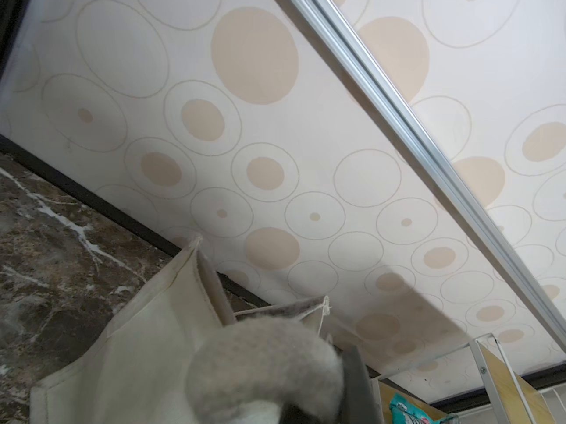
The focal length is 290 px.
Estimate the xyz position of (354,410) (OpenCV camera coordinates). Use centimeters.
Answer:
(1.6, 4.0, 6.4)

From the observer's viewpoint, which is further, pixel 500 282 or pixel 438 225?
pixel 500 282

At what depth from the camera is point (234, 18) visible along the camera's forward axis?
0.33 metres

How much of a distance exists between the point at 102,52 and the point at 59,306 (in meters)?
0.29

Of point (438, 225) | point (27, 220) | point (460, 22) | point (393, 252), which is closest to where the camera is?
point (460, 22)

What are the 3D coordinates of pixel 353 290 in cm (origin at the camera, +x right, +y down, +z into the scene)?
(15.1, 15.2, 61.2)

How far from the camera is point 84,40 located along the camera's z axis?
1.230 feet

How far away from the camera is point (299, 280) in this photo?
610 mm

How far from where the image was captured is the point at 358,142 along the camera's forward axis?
40.4 cm

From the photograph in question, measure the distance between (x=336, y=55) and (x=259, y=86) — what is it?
0.365 feet

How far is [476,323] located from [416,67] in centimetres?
58.1

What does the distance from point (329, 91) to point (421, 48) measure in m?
0.12

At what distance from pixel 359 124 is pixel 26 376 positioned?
456 mm

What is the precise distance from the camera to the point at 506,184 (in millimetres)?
404

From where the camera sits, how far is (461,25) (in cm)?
29.4

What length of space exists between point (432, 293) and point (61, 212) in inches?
25.55

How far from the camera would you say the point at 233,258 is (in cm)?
58.4

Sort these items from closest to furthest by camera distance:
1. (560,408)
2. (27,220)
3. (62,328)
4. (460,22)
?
1. (460,22)
2. (62,328)
3. (27,220)
4. (560,408)

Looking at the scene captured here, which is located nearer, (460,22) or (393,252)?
(460,22)

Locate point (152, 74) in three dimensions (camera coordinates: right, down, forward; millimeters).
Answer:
(-159, -162, 388)

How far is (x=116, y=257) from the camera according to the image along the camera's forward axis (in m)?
0.47

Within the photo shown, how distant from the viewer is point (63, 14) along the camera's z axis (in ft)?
1.18

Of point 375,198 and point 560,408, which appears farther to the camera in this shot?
point 560,408
